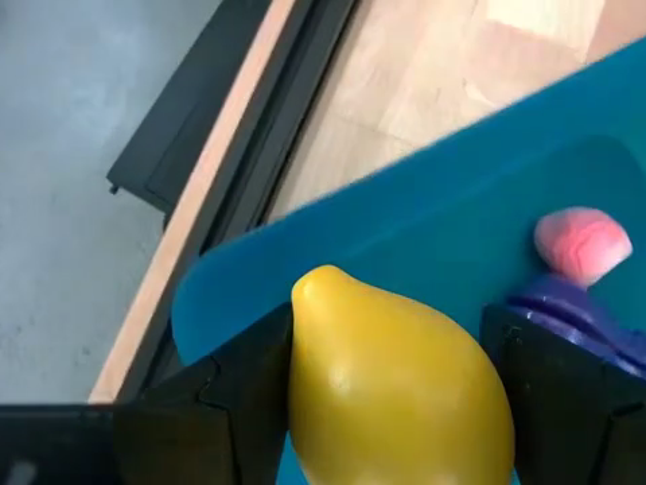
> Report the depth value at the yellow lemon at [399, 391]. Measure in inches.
2.5 inches
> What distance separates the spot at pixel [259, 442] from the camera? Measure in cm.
7.4 centimetres
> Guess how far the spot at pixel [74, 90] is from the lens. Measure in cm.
113.7 centimetres
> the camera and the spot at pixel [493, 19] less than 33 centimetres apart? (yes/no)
Yes
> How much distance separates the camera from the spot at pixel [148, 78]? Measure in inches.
44.3 inches
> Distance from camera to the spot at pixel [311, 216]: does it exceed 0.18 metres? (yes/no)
No
